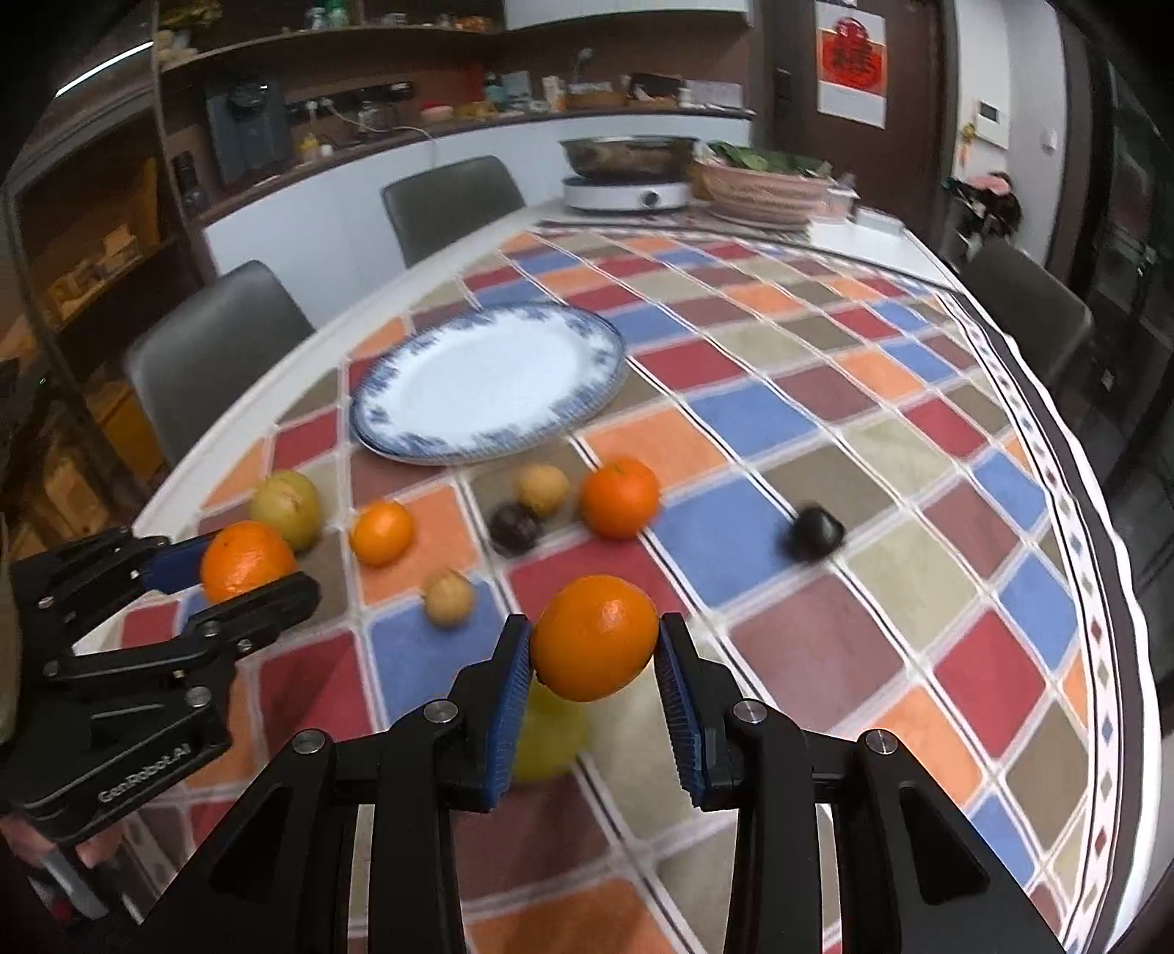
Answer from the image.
Adding atmospheric haze in post, where far objects fade toward gray, which of the yellow-green fruit at 283,501 or the orange at 593,641 would keep more of its original color? Return JSON. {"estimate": "the orange"}
Printed on a clear overhead transparency and flipped over, which side of the dark fruit at 515,528 would the yellow-green fruit at 283,501 show up on, right or left? Return JSON. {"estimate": "right"}
